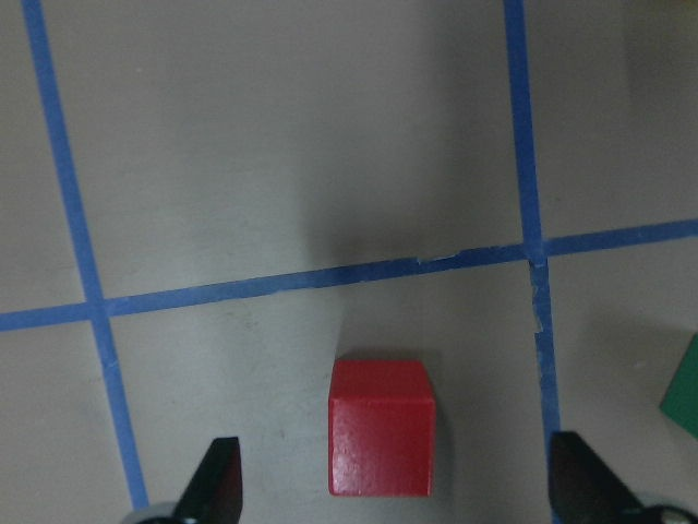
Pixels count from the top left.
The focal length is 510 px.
Sweeping the gripper from the image's right edge toward its left edge, which object does it meet first, the red block at (382, 399) or the green cube at (680, 404)?
Answer:
the green cube
From the viewpoint of someone looking out from the camera, is the green cube at (680, 404) on their right or left?
Answer:
right
